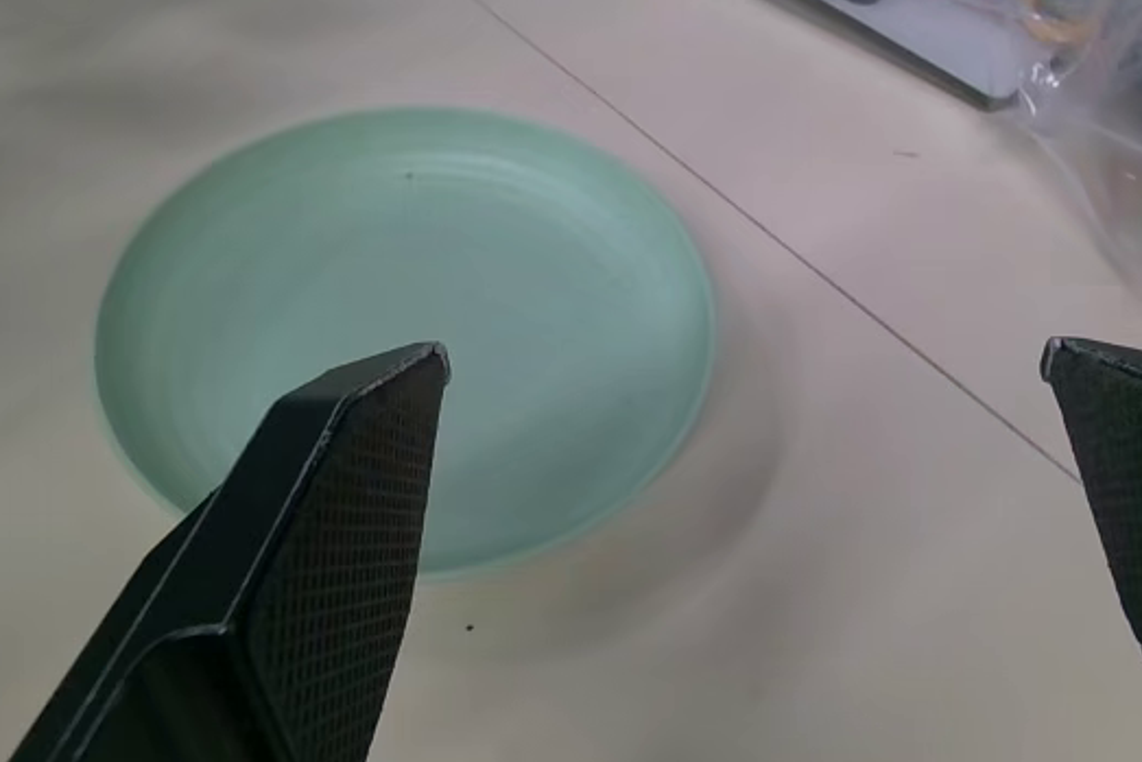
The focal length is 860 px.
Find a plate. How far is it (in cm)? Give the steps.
Location: (402, 324)
Endpoints: (123, 257), (701, 404)
Span in pixels = √((701 − 123)² + (404 − 257)²) = 596 px
Actual span ≈ 18.8 cm
Depth = focal length × actual span / span in pixels = 860 × 18.8 / 596 = 27.1 cm
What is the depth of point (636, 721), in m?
0.22
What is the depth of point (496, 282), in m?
0.32
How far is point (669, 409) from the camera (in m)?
0.27
